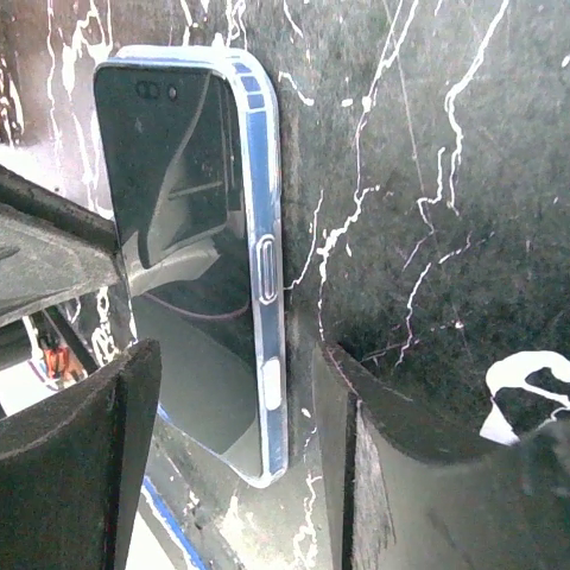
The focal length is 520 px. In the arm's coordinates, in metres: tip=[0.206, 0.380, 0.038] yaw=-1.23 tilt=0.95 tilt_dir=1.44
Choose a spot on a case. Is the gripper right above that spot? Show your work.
Case: at (268, 238)
Spot straight below the gripper: (260, 338)
Error right in the image ≈ 0.000 m
Error up in the image ≈ 0.032 m
Image right, in the arm's axes = (cos(yaw), sin(yaw)) = (cos(-1.23), sin(-1.23)) = (0.334, -0.942)
Image up, in the arm's axes = (-sin(yaw), cos(yaw)) = (0.942, 0.334)
Move = error right · image right + error up · image up = 0.000 · (0.334, -0.942) + 0.032 · (0.942, 0.334) = (0.030, 0.011) m
New position = tip + move = (0.206, 0.380) + (0.030, 0.011) = (0.236, 0.391) m
Length of the move = √(0.030² + 0.011²) = 0.032 m
Lined up (within 0.02 m)? 0.032 ≥ 0.02, so no
